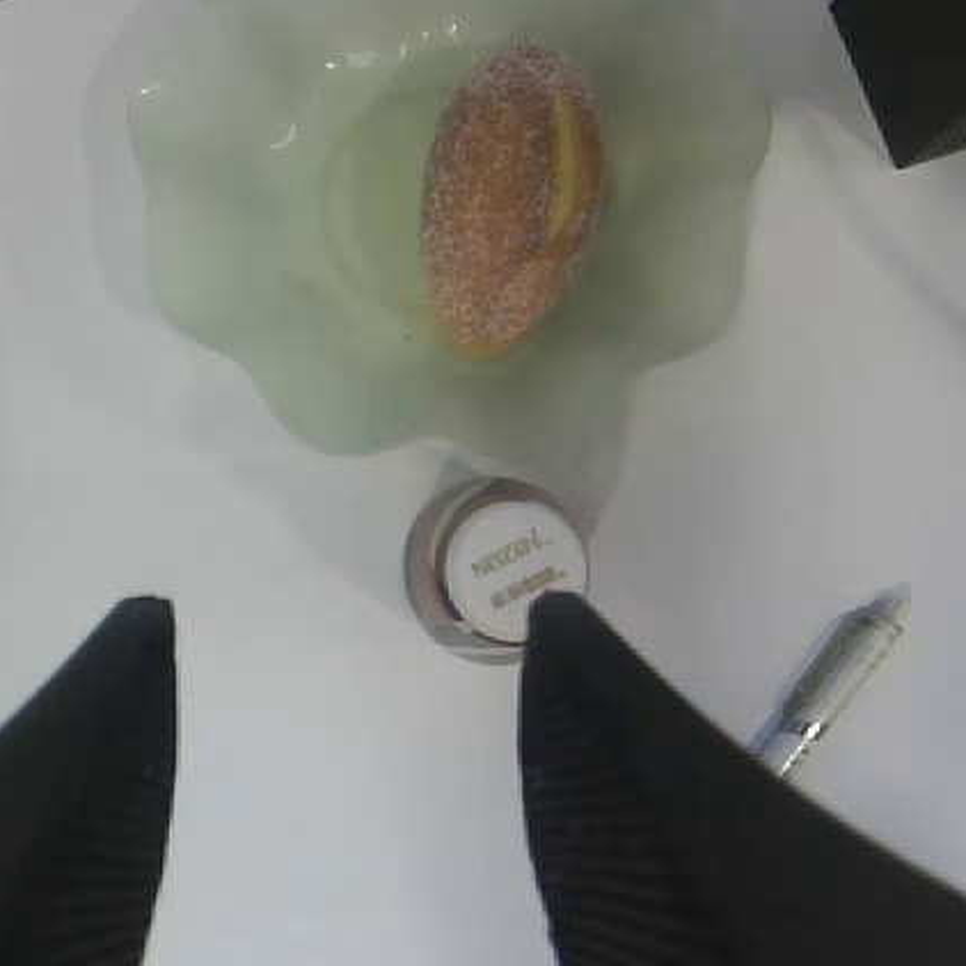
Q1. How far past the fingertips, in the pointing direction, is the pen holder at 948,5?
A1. About 0.282 meters

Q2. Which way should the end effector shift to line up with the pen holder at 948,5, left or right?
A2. Right

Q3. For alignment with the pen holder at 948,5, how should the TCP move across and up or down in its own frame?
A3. Right: 0.195 meters, then up: 0.054 meters

